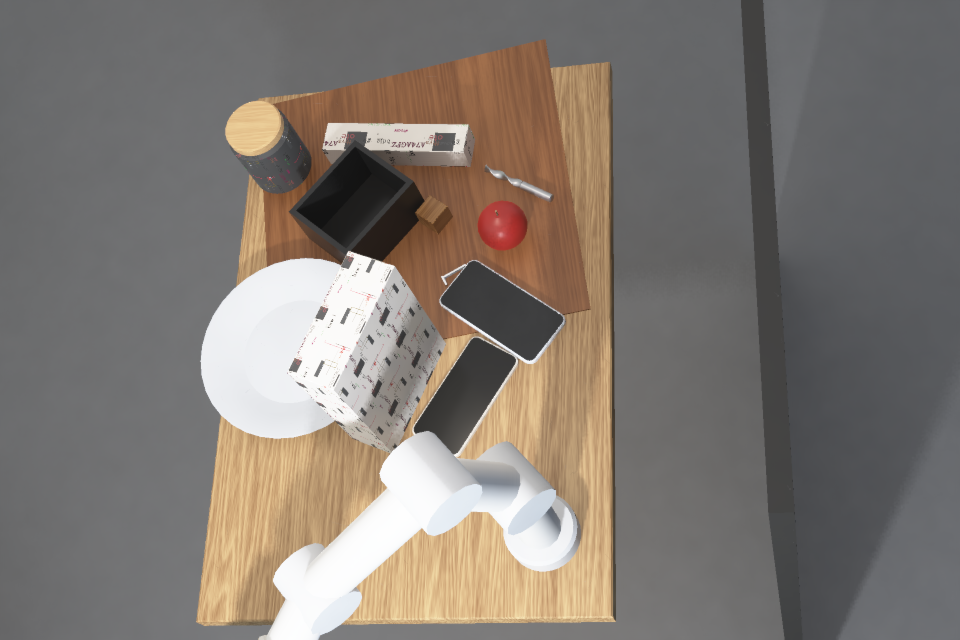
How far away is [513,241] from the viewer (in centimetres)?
166.3

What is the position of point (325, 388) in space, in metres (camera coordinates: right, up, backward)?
(-0.167, -0.074, -1.429)

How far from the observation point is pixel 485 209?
167.2 cm

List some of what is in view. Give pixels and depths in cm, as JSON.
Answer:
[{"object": "block", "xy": [434, 214], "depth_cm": 171.0}, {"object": "jar", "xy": [268, 147], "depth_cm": 171.8}]

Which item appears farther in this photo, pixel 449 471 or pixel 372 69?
pixel 372 69

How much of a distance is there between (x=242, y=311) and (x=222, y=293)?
838 mm

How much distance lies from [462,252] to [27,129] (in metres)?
1.503

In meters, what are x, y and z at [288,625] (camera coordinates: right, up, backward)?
(-0.201, -0.320, -1.387)

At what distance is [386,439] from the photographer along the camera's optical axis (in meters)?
1.587

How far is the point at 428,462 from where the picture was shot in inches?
47.34

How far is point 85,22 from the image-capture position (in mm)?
2921

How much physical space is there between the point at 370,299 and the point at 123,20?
1710mm

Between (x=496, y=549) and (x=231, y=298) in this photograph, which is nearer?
(x=496, y=549)

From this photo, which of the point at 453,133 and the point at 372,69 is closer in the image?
the point at 453,133

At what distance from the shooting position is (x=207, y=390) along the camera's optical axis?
5.560 ft

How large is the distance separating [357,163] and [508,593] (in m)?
0.602

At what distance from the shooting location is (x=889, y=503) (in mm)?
2110

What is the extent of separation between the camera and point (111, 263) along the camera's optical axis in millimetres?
2646
